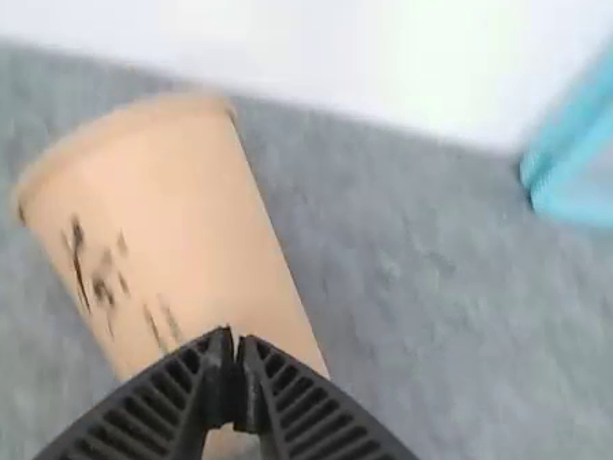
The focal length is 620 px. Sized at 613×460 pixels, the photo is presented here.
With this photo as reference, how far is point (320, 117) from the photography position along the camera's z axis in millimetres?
296

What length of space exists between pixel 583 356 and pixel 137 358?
209mm

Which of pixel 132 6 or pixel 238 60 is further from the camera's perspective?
pixel 238 60

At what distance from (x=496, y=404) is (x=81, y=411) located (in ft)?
0.529

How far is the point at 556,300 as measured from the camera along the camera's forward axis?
0.975ft

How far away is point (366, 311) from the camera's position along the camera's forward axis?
251 millimetres

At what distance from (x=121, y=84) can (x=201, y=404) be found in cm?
18.3

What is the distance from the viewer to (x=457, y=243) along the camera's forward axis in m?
0.290

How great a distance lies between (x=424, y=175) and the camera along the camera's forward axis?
0.303 metres

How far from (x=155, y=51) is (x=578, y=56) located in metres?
0.201

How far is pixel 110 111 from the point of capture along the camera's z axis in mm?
250

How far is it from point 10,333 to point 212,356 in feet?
0.355

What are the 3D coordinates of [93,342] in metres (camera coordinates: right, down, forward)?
(-0.071, 0.038, 0.203)

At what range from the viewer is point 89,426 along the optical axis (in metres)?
0.095

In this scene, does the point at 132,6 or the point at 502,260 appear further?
the point at 502,260

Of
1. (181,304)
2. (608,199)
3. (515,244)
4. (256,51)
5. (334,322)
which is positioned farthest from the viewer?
(608,199)

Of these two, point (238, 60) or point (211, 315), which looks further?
point (238, 60)

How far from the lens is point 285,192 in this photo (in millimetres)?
265

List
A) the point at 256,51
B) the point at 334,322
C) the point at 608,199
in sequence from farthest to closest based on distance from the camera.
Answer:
the point at 608,199 > the point at 256,51 > the point at 334,322

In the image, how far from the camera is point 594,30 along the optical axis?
0.296 meters

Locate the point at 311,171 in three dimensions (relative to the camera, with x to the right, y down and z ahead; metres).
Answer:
(0.002, -0.026, 0.277)

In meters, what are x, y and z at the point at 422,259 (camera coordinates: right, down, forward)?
(0.051, 0.013, 0.276)

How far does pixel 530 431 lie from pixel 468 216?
0.101 m
